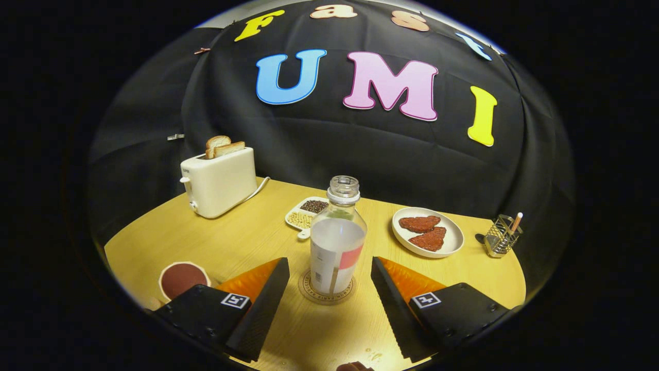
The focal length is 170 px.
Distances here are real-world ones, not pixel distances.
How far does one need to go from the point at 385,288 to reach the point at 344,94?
62.3cm

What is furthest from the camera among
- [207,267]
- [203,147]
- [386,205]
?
[203,147]

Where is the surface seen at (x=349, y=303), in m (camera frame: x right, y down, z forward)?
(0.023, 0.187, 0.195)

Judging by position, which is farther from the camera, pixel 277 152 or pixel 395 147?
pixel 277 152

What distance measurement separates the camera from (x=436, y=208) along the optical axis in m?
0.616

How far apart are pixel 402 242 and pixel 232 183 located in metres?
0.444

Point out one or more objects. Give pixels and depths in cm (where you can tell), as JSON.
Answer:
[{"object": "wire holder", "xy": [502, 237]}, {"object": "round coaster", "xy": [308, 288], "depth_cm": 21.7}, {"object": "toaster", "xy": [219, 183], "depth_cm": 34.1}, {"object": "table", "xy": [247, 237], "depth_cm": 31.9}, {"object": "cup", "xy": [183, 278]}, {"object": "bottle", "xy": [337, 242], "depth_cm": 14.3}]

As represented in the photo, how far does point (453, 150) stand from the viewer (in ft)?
1.652

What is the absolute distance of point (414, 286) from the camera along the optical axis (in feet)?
0.280

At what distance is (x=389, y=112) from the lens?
0.502m

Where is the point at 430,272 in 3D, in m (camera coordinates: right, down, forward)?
(0.187, 0.179, 0.252)

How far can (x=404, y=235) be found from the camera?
0.364m

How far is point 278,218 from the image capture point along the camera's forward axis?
1.308ft

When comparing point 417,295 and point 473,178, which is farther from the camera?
point 473,178

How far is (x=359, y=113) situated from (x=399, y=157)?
231 mm

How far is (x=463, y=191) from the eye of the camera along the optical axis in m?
0.560

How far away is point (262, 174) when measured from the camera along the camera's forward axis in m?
0.700

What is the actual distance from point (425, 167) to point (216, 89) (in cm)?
107.5
